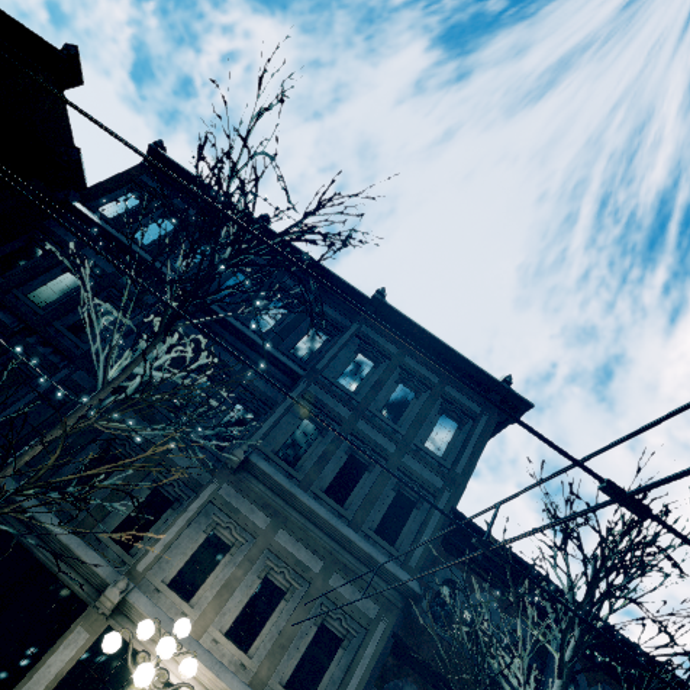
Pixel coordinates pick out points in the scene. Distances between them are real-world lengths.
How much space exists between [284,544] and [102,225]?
11270 mm

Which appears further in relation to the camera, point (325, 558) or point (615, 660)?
point (325, 558)

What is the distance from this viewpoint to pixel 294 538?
11.2 m

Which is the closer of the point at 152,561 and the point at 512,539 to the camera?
the point at 512,539

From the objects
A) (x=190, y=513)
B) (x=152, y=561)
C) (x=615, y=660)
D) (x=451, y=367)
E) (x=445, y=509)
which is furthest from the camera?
(x=451, y=367)

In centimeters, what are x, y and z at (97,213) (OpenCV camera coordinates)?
(-828, -438, 1543)

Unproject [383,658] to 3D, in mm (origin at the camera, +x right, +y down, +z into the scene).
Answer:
(854, 6991, 10472)

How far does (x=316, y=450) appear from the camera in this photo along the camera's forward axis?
12.8m

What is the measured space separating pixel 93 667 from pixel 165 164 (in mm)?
15153

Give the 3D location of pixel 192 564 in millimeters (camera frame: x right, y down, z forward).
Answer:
(-3418, 4917, 10462)

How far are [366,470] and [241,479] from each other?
340 centimetres

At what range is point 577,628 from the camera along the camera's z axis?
26.0ft

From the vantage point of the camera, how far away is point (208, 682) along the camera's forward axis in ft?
30.0

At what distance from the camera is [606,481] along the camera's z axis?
235 cm

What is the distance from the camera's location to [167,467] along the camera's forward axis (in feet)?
38.0

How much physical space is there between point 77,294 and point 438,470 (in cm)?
1157

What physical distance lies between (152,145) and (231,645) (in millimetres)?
16034

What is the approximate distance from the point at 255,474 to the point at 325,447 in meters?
2.13

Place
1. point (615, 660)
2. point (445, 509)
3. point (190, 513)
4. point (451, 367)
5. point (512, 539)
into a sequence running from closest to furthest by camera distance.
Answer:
point (512, 539) → point (615, 660) → point (190, 513) → point (445, 509) → point (451, 367)

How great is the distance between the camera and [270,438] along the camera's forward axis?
1257cm

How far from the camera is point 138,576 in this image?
9896mm

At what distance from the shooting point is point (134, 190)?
54.0ft

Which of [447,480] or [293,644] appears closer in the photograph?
[293,644]
